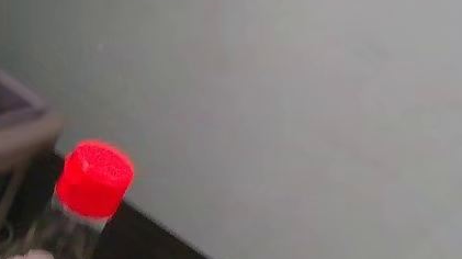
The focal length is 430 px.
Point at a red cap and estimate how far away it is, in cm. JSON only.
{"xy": [96, 180], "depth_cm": 18.2}
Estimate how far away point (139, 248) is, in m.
0.434
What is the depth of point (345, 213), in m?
0.754
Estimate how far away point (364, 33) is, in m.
0.653
